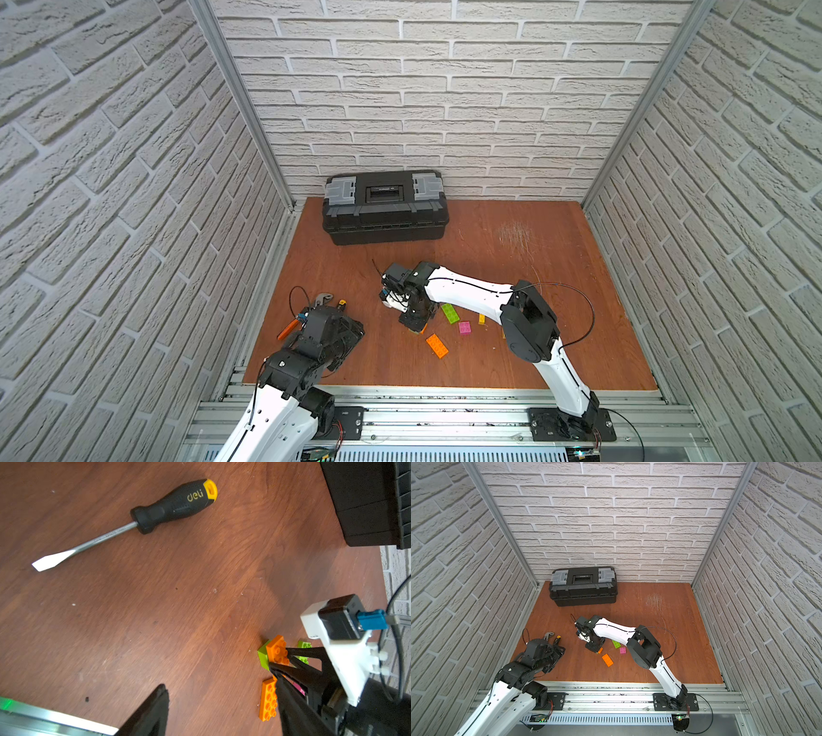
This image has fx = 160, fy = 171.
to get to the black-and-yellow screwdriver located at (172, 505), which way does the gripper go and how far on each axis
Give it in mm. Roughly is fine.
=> 49 millimetres left, 90 millimetres up and 105 millimetres forward to reach the black-and-yellow screwdriver located at (172, 505).
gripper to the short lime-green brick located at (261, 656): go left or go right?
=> I'm going with right.
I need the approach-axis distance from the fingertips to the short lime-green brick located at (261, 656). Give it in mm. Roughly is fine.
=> Close to 129 millimetres.
